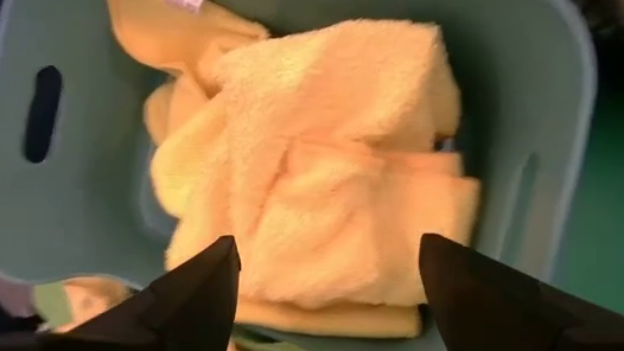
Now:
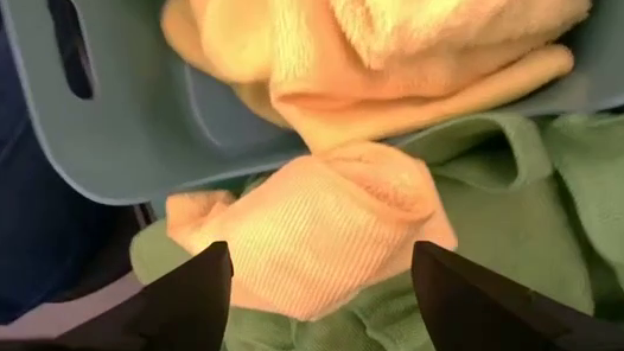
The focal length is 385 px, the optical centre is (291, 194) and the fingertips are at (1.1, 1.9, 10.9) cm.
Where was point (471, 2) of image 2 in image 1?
[330, 283]
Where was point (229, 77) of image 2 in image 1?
[162, 202]
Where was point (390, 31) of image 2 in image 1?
[255, 281]
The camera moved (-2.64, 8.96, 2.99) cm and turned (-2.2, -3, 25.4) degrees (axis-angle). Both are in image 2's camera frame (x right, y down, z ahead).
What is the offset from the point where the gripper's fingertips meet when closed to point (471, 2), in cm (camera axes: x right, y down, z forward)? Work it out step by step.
In image 1: (330, 283)
Lens distortion: small
With the camera's turn undone = (330, 283) rotated by (2.2, 3, -25.4) degrees = (381, 239)
Parallax in y = 239 - 2 = 237 px
Pixels from centre = 239 - 194 = 45 px
Depth = (focal length * move down - pixels from centre * move ahead) / parallax = (385 * 8.96 - 45 * 2.99) / 237 = (3449.6 - 134.55) / 237 = 3315.05 / 237 = 14.0 cm
Right of the camera = (x - centre x) * depth / focal length = (471 - 291) * 14.0 / 385 = 6.5 cm
Down from the camera = (y - centre y) * depth / focal length = (2 - 194) * 14.0 / 385 = -7.0 cm
Offset = (right, down, depth) - fingertips = (6.5, -7.0, 14.0) - (1.1, 1.9, 10.9) = (5.4, -8.9, 3.1) cm
Between the fingers? no
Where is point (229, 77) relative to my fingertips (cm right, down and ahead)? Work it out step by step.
In image 1: (162, 202)
Lens distortion: small
With the camera's turn undone = (162, 202) rotated by (2.2, 3, -25.4) degrees = (196, 237)
Parallax in y = 237 - 77 = 160 px
Pixels from centre = 237 - 194 = 43 px
Depth = (focal length * move down - pixels from centre * move ahead) / parallax = (385 * 8.96 - 43 * 2.99) / 160 = (3449.6 - 128.57) / 160 = 3321.03 / 160 = 20.8 cm
Right of the camera = (x - centre x) * depth / focal length = (229 - 291) * 20.8 / 385 = -3.3 cm
Down from the camera = (y - centre y) * depth / focal length = (77 - 194) * 20.8 / 385 = -6.3 cm
Offset = (right, down, depth) - fingertips = (-3.3, -6.3, 20.8) - (1.1, 1.9, 10.9) = (-4.4, -8.2, 9.9) cm
Between the fingers? no
